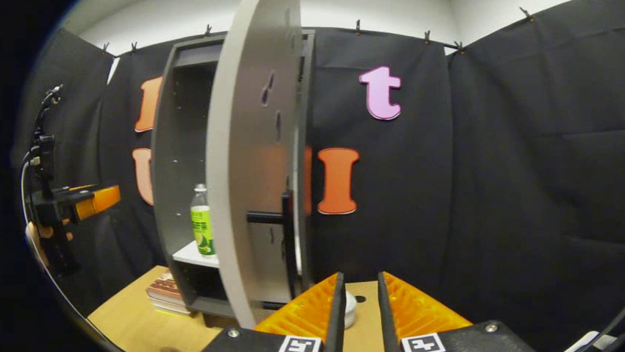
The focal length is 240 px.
Tell me the distance from the camera to the spot at column 430, row 168. Answer in mm. Answer in JSON. -> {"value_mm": 1021}
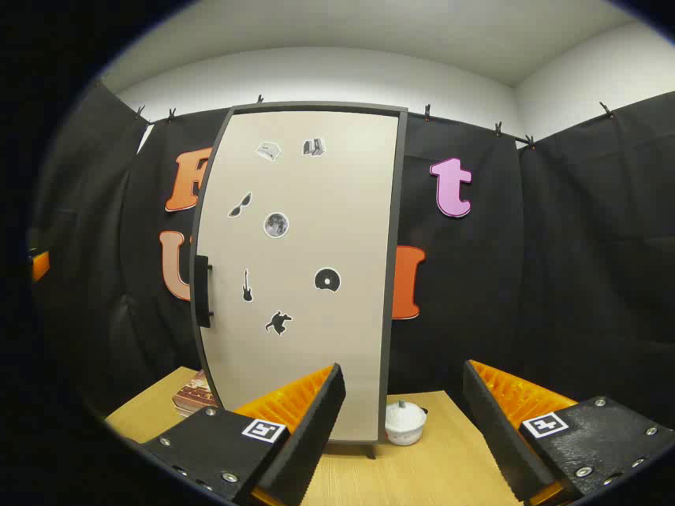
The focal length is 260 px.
Tell me the distance from the camera to the small white lidded pot at column 404, row 422. Answer in mm. Answer in JSON. -> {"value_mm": 520}
